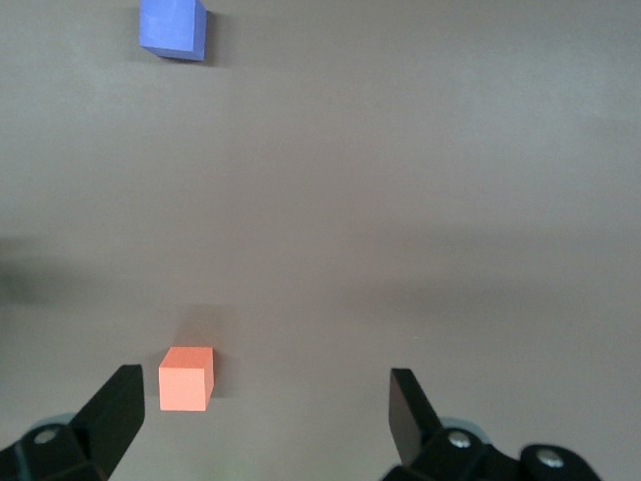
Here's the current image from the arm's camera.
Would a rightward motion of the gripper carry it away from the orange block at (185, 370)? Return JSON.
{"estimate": true}
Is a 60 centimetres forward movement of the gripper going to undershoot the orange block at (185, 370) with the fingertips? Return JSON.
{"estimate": false}
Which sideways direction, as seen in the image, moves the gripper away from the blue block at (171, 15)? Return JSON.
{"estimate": "right"}
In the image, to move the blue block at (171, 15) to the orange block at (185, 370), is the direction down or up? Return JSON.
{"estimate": "down"}
